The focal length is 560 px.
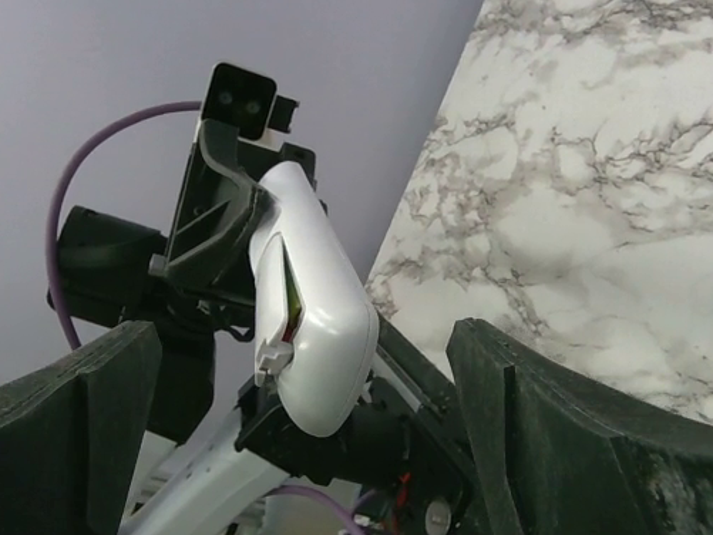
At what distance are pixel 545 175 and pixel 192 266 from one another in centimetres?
29.8

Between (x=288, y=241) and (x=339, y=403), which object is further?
(x=288, y=241)

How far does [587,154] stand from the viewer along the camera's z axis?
0.41 meters

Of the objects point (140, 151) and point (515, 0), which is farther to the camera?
point (140, 151)

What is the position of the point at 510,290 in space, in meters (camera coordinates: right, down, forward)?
(0.117, 0.018, 0.434)

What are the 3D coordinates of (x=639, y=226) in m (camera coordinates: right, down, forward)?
(0.168, -0.024, 0.340)

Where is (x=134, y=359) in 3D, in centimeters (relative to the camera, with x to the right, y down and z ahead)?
(-5.3, 2.2, 13.0)

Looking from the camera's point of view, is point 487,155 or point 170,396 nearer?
point 170,396

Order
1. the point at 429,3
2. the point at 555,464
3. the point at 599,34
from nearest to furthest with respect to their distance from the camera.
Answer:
the point at 555,464
the point at 599,34
the point at 429,3

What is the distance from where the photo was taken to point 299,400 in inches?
6.28

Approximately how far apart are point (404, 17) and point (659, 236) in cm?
47.8

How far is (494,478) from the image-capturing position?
0.12m

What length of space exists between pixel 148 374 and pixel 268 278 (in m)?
0.06

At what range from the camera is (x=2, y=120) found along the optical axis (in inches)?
22.96

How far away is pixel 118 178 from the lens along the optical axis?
2.082 ft

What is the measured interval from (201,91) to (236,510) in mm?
453

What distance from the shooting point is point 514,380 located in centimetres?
10.6

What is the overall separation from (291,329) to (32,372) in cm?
61.8

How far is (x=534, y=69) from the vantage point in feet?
1.68

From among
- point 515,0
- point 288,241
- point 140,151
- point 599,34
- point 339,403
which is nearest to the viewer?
point 339,403

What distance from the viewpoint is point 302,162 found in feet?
1.08

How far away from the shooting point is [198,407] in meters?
0.39

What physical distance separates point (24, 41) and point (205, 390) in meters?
0.45
